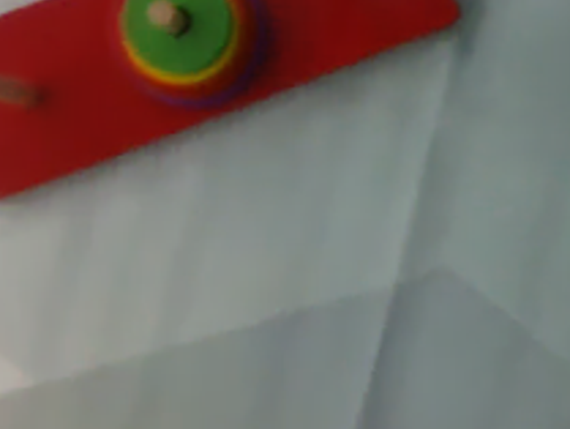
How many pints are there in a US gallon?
There are eight pints in a US gallon.
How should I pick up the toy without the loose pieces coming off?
Lift it by its base and keep it level so nothing slides off the pegs.
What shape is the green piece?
It is a round disc with a peg through its middle.
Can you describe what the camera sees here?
Part of a red wooden board with pegs is visible at the top, with a stack of colourful round pieces on one peg. The rest of the view is a plain pale surface with soft shadows across it, and the picture is a little blurry.
From where this photo was taken, how far away is the spot at pixel (364, 146)? Answer in a sentence.
I'd estimate 431 mm.
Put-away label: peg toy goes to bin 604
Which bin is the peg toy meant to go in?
Bin 604.
What's the depth to the red base board at pixel (189, 36)? Answer in a sentence.
It's about 391 mm away.
